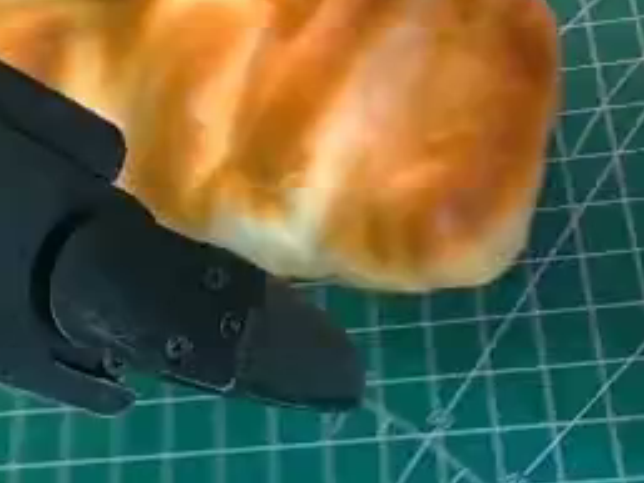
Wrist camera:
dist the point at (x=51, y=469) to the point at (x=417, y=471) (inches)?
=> approx. 2.6 inches
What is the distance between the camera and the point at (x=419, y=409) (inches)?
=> approx. 7.0 inches
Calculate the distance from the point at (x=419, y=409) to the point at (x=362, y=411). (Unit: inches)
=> approx. 0.4 inches
